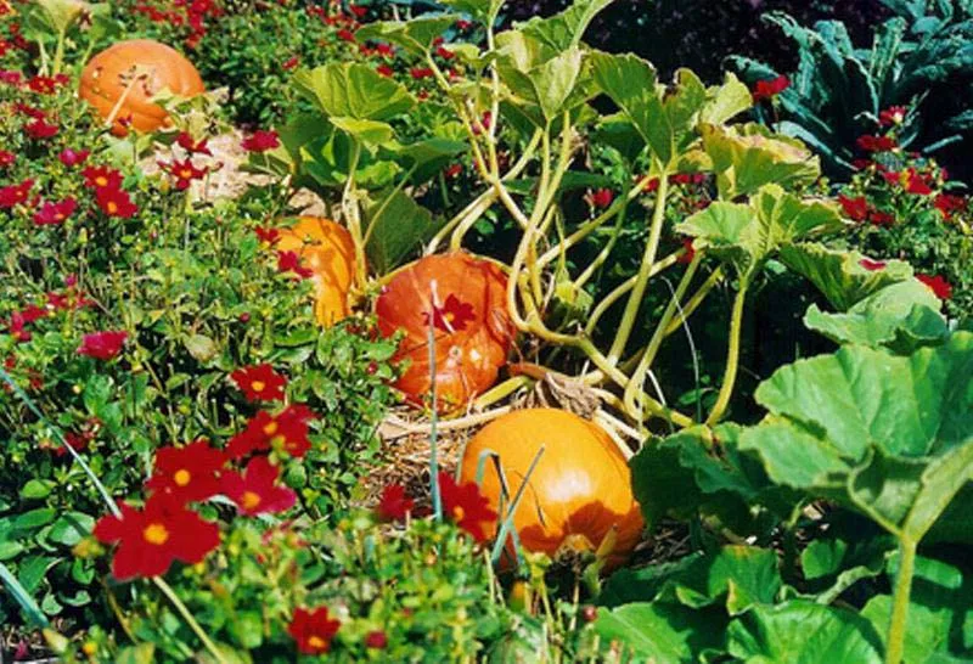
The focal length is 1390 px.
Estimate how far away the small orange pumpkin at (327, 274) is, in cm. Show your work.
Opposite edges: (297, 219), (351, 313)
Actual span ≈ 29.2 cm
Span in pixels = √((351 - 297)² + (313 - 219)²) = 108 px
Distance from the camera = focal length × actual span / span in pixels = 1390 × 29.2 / 108 = 375.8 cm
